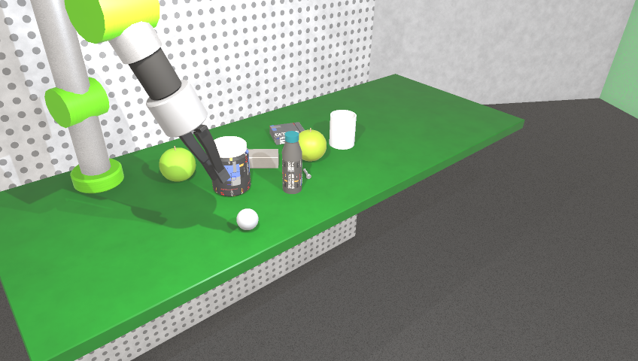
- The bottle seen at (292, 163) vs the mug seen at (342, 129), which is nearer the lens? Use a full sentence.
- Measured from the camera, the closer of the bottle seen at (292, 163) and the mug seen at (342, 129) is the bottle.
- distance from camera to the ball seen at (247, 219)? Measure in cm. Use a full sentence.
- The ball seen at (247, 219) appears at a camera distance of 87.9 cm.
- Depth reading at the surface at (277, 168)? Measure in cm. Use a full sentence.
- The z-distance from the camera to the surface at (277, 168) is 111.2 cm.
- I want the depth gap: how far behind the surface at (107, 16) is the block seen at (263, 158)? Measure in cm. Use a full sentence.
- The additional distance from the camera to the block seen at (263, 158), beyond the surface at (107, 16), is 52.4 cm.
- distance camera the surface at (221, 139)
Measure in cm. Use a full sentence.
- From the viewpoint of this photo, the surface at (221, 139) is 99.1 cm away.
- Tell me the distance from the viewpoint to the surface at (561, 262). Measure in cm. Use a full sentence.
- The z-distance from the camera to the surface at (561, 262) is 216.4 cm.
